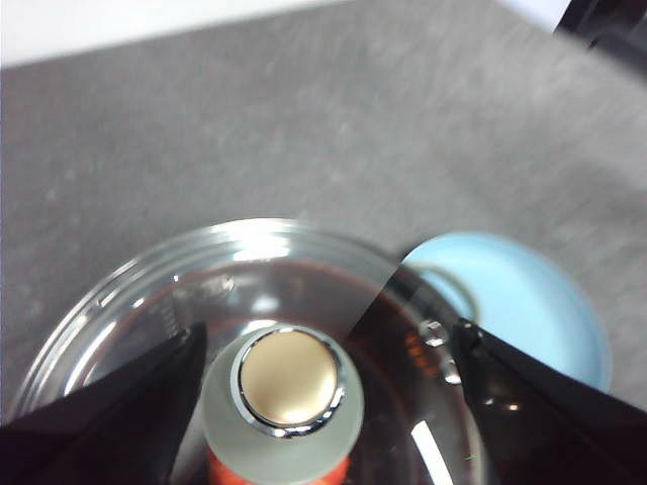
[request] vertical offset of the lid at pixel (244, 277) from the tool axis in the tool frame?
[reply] down 54 millimetres
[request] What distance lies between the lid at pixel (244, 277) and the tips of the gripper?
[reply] 175 millimetres
